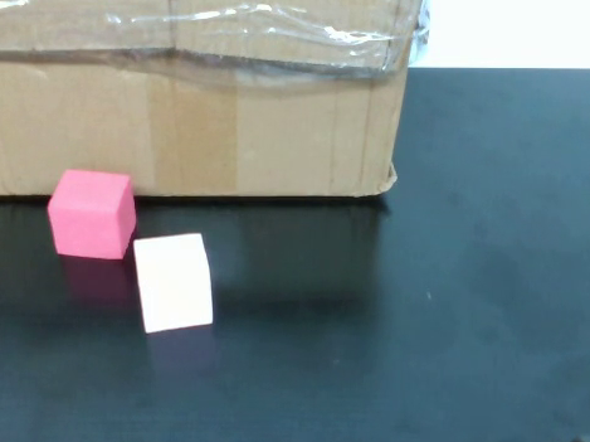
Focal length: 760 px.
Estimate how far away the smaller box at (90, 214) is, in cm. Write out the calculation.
Real span ≈ 5.3 cm
Edges: (48, 211), (135, 219)
Span in the image = √((135 − 48)² + (219 − 211)²) = 87 px
Depth = focal length × real span ÷ span in the image = 760 × 5.3 ÷ 87 = 46.3 cm
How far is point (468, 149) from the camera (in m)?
0.577
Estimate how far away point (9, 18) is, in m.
0.409
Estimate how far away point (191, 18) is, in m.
0.413
